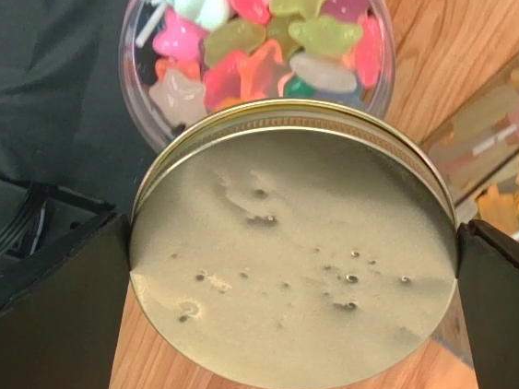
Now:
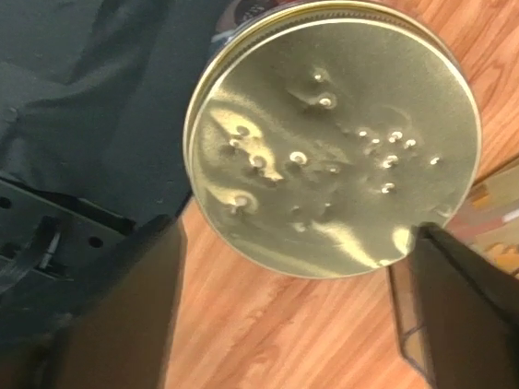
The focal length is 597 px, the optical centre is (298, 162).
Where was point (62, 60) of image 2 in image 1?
[20, 46]
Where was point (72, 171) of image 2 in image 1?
[47, 159]
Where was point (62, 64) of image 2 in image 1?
[21, 50]
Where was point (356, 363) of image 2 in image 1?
hidden
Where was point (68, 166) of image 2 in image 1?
[42, 154]
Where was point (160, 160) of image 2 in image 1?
[128, 138]
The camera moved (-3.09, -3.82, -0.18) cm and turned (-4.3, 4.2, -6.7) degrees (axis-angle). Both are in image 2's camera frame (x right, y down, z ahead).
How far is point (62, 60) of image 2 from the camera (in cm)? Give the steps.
In image 1: (20, 46)
Lens distortion: small
With the camera's turn undone = (20, 46) rotated by (4.3, -4.2, 6.7) degrees = (-22, -43)
Parallax in y = -43 − 60 = -103 px
Pixels from centre = -43 − 162 = -205 px
Depth = (focal length × move down − pixels from centre × move ahead) ÷ parallax = (597 × (-3.82) − (-205) × (-0.18)) ÷ (-103) = (-2280.54 − 36.9) ÷ (-103) = -2317.44 ÷ (-103) = 22.5 cm
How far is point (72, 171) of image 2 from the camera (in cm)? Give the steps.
In image 1: (47, 159)
Lens distortion: small
With the camera's turn undone = (47, 159) rotated by (4.3, -4.2, 6.7) degrees = (-3, 80)
Parallax in y = 80 − 171 = -91 px
Pixels from centre = 80 − 162 = -82 px
Depth = (focal length × move down − pixels from centre × move ahead) ÷ parallax = (597 × (-3.82) − (-82) × (-0.18)) ÷ (-91) = (-2280.54 − 14.76) ÷ (-91) = -2295.3 ÷ (-91) = 25.2 cm
